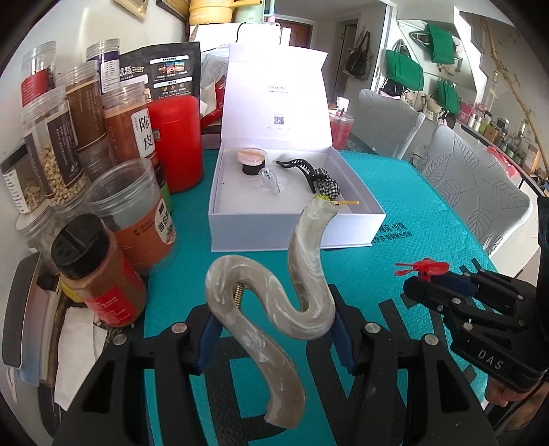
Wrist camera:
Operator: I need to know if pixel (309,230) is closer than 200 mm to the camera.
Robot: yes
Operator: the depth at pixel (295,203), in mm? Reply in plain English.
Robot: Its depth is about 329 mm.
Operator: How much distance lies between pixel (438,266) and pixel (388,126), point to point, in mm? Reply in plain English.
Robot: About 901 mm.
